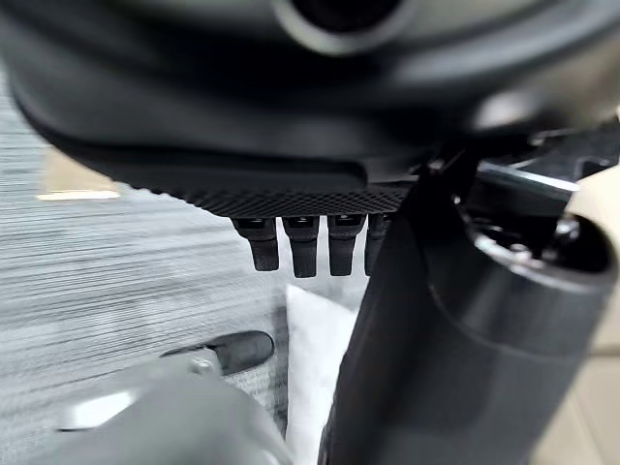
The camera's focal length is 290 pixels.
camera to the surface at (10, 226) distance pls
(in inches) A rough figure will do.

20 inches

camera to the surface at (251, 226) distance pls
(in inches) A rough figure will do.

5 inches

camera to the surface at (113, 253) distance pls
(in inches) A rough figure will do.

22 inches

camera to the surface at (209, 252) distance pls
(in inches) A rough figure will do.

23 inches

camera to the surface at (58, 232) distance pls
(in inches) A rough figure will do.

21 inches

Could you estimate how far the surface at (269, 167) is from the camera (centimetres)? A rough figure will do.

6 centimetres

